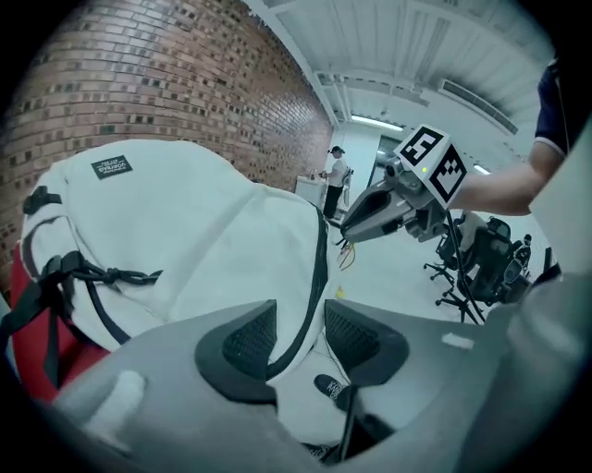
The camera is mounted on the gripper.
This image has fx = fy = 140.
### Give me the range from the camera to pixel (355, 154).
The camera's distance to pixel (355, 154) comes out to 3.3 m.

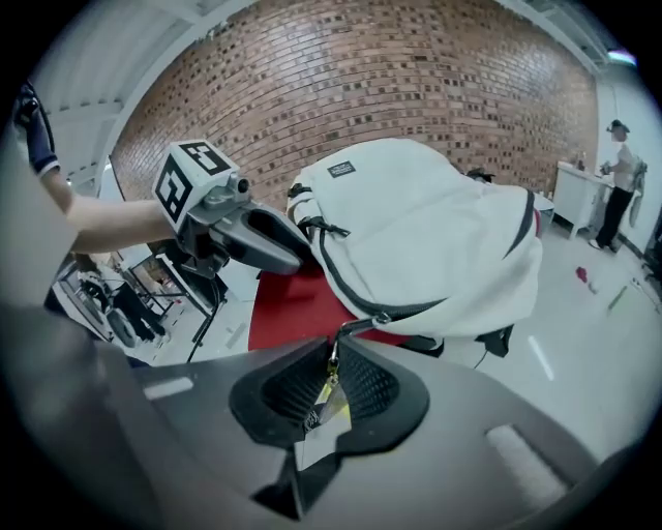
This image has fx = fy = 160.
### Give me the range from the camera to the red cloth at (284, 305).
The camera's distance to the red cloth at (284, 305) comes out to 0.2 m.

